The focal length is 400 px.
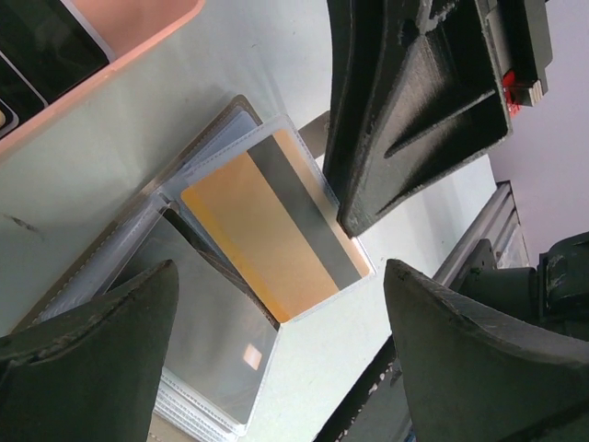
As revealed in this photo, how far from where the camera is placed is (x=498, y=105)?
16.0cm

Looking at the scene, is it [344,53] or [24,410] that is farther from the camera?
[344,53]

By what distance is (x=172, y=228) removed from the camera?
6.36 inches

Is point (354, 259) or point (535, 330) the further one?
point (354, 259)

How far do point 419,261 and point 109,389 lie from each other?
32.0 centimetres

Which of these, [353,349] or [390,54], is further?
[353,349]

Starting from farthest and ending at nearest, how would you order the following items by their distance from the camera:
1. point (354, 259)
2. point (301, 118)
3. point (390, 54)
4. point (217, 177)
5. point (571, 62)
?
point (571, 62) > point (301, 118) > point (354, 259) > point (217, 177) > point (390, 54)

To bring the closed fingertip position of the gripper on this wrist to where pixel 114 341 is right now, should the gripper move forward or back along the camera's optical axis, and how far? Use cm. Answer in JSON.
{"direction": "back", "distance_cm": 5.6}

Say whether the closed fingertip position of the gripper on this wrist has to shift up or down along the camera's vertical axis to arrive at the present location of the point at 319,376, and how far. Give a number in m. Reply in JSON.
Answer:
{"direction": "down", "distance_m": 0.077}

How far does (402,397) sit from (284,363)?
135 mm

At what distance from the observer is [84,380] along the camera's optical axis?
0.079 metres

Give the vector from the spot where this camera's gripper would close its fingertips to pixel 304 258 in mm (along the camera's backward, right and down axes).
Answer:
(-37, 10, -1)

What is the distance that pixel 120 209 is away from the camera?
0.533 ft

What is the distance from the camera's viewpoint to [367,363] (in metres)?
0.282

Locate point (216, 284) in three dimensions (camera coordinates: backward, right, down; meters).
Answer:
(-0.172, -0.034, 0.028)

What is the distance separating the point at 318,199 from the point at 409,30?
0.241 feet

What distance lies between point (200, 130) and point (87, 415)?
0.487 feet

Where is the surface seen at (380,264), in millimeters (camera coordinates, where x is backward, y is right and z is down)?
(-317, 68, 35)

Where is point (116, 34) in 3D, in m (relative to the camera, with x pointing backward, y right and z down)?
(-0.167, -0.076, -0.080)

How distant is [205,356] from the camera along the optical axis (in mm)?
160

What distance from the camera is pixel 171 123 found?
0.188m

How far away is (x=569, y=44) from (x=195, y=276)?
64.1 cm

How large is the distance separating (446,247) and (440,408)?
1.152 feet

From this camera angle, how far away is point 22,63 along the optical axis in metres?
0.130

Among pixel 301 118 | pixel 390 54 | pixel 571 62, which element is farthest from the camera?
pixel 571 62

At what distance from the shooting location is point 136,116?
0.573 ft

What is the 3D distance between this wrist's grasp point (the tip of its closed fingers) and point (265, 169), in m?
0.045
